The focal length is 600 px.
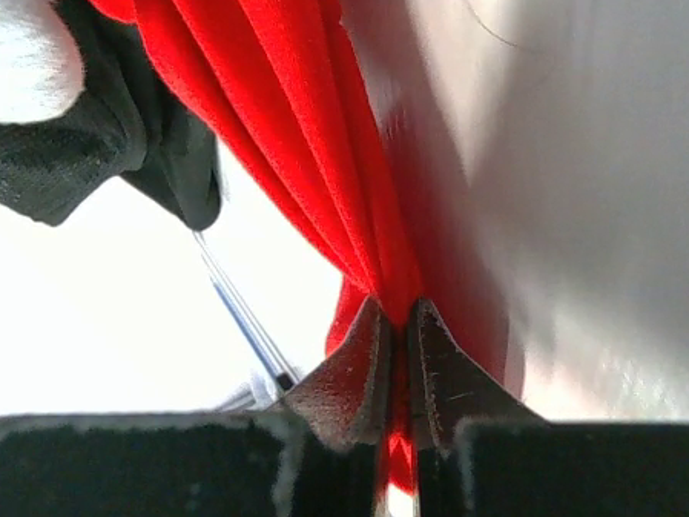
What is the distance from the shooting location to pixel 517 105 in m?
0.103

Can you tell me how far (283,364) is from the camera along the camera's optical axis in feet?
1.553

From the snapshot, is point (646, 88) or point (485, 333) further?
point (485, 333)

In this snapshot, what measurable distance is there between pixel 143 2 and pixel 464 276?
0.100 metres

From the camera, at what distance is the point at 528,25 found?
92 mm

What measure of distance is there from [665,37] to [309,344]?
0.300m

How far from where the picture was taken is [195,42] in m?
0.142

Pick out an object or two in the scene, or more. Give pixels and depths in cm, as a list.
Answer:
- cloth (278,69): 12.7 cm

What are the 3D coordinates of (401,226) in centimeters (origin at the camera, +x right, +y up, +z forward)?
(1.4, 0.8, 14.1)

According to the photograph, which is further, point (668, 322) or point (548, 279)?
point (548, 279)

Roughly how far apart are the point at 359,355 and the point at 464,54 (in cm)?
5.9

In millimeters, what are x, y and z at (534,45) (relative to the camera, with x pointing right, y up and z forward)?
(30, 34, 93)

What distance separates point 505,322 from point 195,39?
3.79 inches

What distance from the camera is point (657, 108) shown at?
0.253ft

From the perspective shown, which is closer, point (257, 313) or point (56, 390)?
point (257, 313)

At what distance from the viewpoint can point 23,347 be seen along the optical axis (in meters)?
0.589

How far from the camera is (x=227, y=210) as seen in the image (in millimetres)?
400

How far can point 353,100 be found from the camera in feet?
0.431
